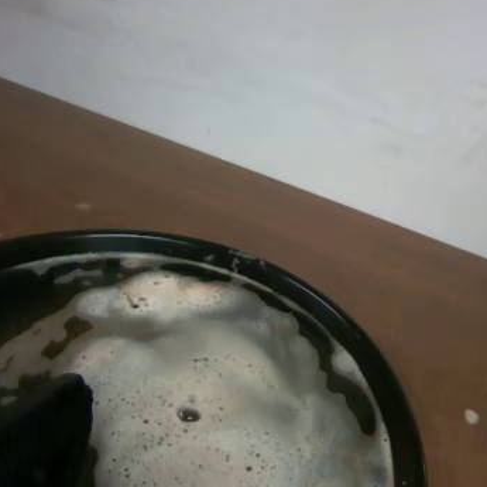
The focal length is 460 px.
I want to know the distance between the gripper fingertips and the foamy tray at x=371, y=371. 271 mm away.
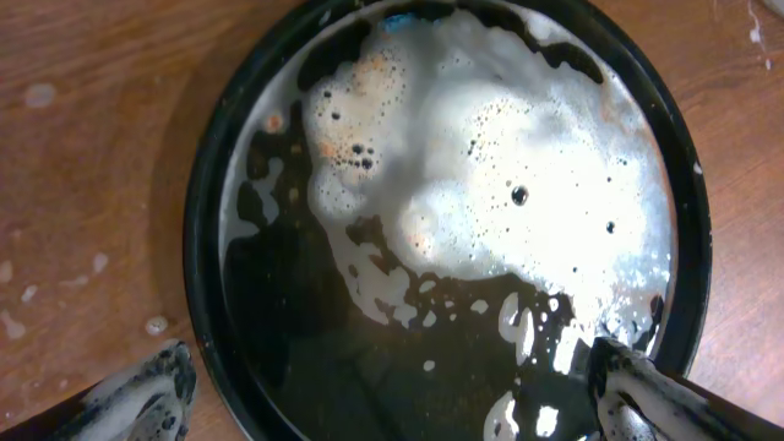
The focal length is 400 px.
I want to know the distance between the gripper fingertips and the tray at x=306, y=331. 149 mm away.
